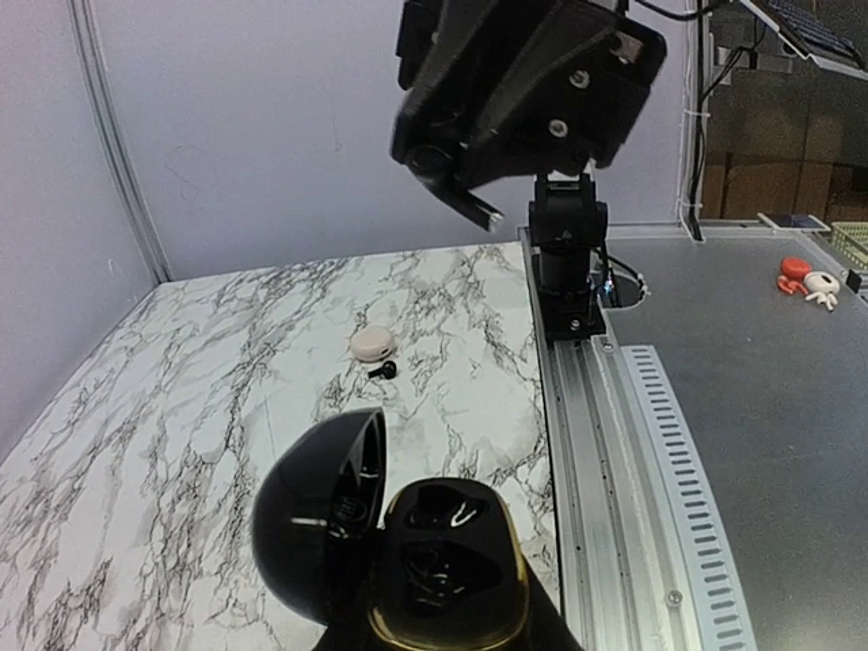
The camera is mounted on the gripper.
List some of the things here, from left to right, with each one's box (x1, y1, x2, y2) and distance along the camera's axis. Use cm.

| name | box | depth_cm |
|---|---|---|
| black earbud | [368, 361, 397, 380] | 47.3 |
| red octopus toy | [777, 256, 811, 296] | 51.3 |
| white octopus toy | [804, 271, 841, 312] | 47.4 |

